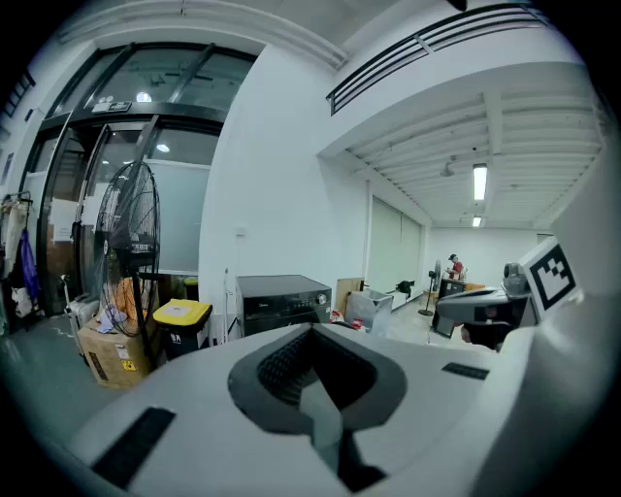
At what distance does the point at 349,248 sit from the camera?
2.193 m

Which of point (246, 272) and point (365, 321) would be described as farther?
point (365, 321)

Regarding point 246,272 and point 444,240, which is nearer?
point 246,272

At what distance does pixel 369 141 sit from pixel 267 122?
134.7cm

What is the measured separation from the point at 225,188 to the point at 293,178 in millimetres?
772

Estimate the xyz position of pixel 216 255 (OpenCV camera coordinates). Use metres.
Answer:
(-0.850, 0.042, 1.227)

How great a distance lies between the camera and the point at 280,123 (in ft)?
4.751

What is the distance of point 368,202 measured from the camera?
2391mm

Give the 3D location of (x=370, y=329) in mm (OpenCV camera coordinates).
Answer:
(833, 1060, 1750)

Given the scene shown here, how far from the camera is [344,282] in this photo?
2.154 metres

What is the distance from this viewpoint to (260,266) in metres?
1.466

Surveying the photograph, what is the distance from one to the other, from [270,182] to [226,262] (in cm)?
93.8

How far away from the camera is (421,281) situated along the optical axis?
437.9cm

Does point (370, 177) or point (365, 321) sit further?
point (370, 177)

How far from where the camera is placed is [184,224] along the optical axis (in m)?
1.276

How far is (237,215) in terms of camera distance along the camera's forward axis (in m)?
1.310

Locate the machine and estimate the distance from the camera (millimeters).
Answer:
(283, 300), 795 millimeters

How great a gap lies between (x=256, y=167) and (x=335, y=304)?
204.4 cm
